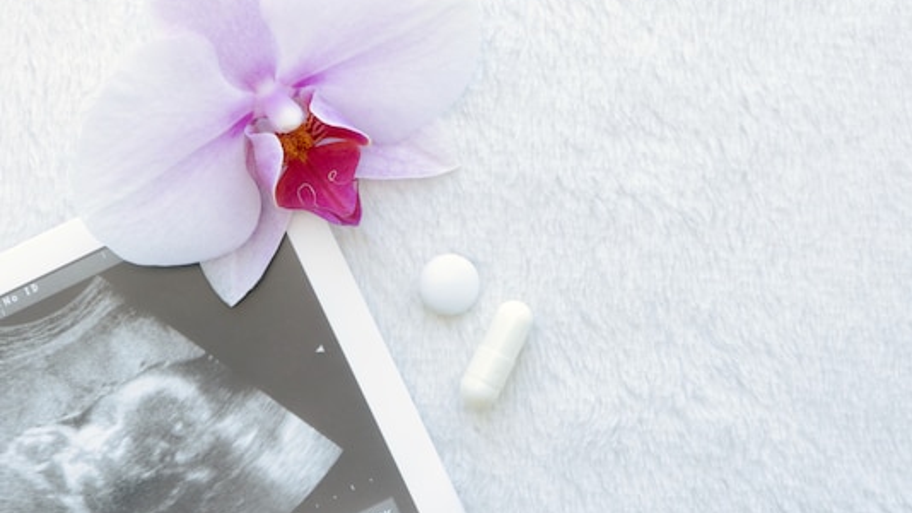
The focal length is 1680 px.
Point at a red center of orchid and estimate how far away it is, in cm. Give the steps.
Location: (321, 170)
Edges: (308, 113), (335, 223)
Span in the image = sqrt((335 - 308)^2 + (223 - 113)^2) = 113 px
True span ≈ 2.1 cm
Distance = focal length * true span / span in the image = 1680 * 2.1 / 113 = 31.2 cm
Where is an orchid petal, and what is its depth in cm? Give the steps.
Location: (168, 159)
Edges: (166, 40), (168, 264)
Span in the image = sqrt((168 - 166)^2 + (264 - 40)^2) = 224 px
True span ≈ 4.1 cm
Distance = focal length * true span / span in the image = 1680 * 4.1 / 224 = 30.7 cm
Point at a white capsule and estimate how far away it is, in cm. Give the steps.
Location: (496, 354)
Edges: (470, 406), (521, 303)
Span in the image = sqrt((521 - 470)^2 + (406 - 303)^2) = 115 px
True span ≈ 2.2 cm
Distance = focal length * true span / span in the image = 1680 * 2.2 / 115 = 32.1 cm
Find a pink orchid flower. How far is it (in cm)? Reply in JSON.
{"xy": [268, 98], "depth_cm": 30.9}
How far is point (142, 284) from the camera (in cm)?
32.1
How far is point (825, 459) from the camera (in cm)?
33.3
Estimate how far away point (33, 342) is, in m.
0.32
